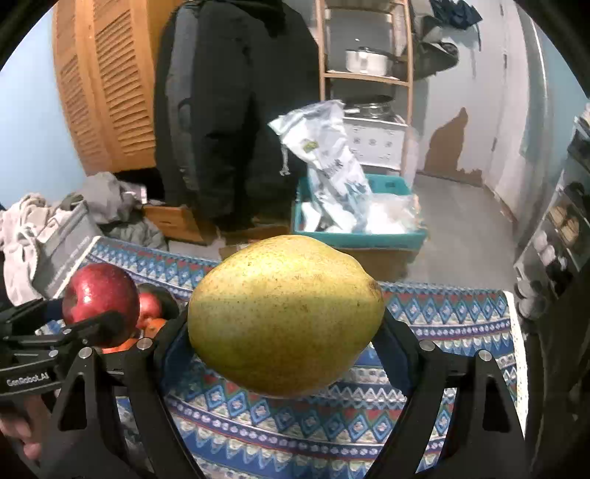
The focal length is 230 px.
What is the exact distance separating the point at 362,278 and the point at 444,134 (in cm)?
169.9

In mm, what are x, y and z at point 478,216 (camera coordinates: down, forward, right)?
(-138, 1061, 1239)

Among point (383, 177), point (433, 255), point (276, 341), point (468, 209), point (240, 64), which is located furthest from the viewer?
point (468, 209)

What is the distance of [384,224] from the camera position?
0.55 metres

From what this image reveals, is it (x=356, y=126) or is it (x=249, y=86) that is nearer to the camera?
(x=249, y=86)

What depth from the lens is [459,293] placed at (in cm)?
33.5

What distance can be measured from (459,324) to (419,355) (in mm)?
382

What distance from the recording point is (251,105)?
1.716 feet

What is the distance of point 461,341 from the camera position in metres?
0.29

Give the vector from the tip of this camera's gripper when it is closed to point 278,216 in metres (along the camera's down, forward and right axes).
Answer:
(-0.130, 0.821, -0.031)

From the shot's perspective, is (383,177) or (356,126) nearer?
(356,126)

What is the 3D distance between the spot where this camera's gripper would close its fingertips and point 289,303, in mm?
54

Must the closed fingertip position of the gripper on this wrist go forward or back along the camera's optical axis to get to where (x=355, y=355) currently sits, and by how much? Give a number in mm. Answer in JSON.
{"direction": "back", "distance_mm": 45}

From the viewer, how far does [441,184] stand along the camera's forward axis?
52.49 inches

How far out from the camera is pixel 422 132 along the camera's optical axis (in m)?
0.85

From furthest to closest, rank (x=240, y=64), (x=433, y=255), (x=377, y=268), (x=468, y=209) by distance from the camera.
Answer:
(x=468, y=209)
(x=433, y=255)
(x=377, y=268)
(x=240, y=64)

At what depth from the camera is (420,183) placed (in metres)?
1.35

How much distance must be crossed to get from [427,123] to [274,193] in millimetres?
1275

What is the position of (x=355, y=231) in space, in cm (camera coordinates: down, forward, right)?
(-1.7, 57.3, 18.3)

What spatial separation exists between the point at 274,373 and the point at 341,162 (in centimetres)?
62.8

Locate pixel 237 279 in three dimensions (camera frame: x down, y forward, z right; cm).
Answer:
(1.5, 8.3, -1.8)

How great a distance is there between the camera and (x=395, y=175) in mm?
712

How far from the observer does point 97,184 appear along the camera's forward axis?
2.327 ft

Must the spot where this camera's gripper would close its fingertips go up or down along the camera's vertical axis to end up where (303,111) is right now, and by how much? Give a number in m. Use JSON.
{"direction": "up", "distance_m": 0.346}

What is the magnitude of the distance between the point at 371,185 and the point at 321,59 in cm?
44.9

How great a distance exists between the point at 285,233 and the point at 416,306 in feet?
1.90

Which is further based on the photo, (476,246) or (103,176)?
(476,246)
